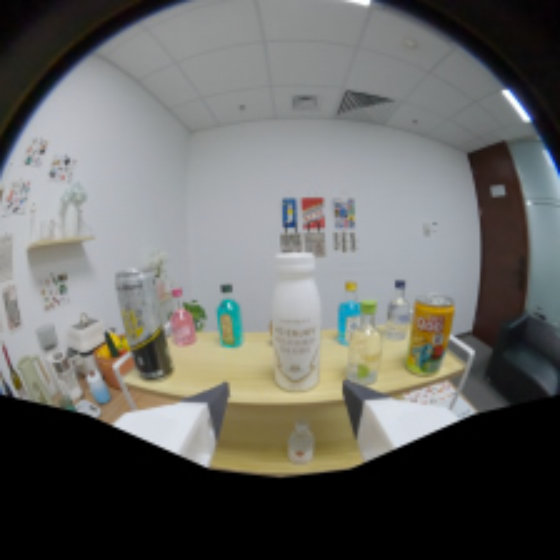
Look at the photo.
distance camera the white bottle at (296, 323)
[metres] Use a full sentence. Measured from the camera, the white bottle at (296, 323) is 0.206 metres away.
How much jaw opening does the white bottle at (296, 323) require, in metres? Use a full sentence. The white bottle at (296, 323) is approximately 0.047 metres in width.
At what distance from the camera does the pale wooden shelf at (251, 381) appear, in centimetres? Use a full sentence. The estimated depth of the pale wooden shelf at (251, 381) from the camera is 24.5 centimetres.
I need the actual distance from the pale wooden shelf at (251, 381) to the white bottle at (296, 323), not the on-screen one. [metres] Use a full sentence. The vector from the pale wooden shelf at (251, 381) to the white bottle at (296, 323) has a length of 0.103 metres.
